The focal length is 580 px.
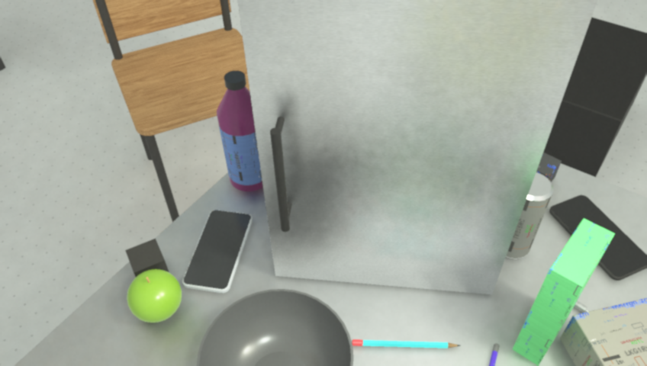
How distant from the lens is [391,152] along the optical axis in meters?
0.62

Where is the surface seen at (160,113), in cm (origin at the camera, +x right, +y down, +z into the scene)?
(-47.9, -20.3, 170.1)

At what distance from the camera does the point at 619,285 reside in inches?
31.71

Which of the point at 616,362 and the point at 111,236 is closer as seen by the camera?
the point at 616,362

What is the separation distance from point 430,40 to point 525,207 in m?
0.33

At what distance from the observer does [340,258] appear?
30.46 inches

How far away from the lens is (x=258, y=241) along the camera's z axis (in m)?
0.87

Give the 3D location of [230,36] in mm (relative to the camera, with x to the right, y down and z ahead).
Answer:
(-319, -499, 1976)

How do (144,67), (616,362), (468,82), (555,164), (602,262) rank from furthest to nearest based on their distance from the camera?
(144,67) → (555,164) → (602,262) → (616,362) → (468,82)

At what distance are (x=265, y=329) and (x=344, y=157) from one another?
0.26m

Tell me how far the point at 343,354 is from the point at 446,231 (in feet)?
0.64

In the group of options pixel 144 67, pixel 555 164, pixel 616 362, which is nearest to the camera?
pixel 616 362

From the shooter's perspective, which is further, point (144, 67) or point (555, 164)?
point (144, 67)

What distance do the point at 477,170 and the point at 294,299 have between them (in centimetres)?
28.3

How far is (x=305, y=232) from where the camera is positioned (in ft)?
2.44

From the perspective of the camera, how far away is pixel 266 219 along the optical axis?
0.90 meters

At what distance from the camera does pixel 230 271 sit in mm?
823

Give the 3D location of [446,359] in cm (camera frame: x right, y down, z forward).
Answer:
(15.7, 22.4, 73.5)

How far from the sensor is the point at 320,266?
79.3 cm

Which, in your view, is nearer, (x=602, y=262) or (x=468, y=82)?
(x=468, y=82)

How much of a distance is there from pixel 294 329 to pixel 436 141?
316mm

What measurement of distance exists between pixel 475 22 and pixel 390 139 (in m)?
0.16

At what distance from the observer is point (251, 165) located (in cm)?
89.8
